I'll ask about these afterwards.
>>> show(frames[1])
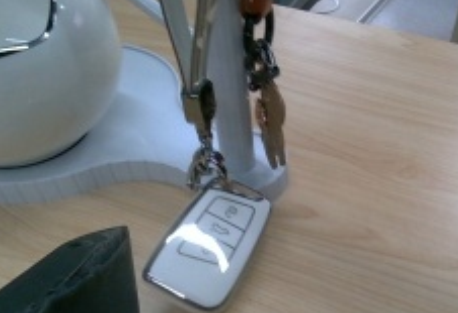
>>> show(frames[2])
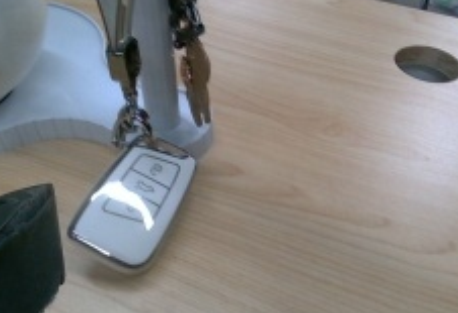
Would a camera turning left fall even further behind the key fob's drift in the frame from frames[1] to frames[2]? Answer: no
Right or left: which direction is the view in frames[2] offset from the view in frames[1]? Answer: right
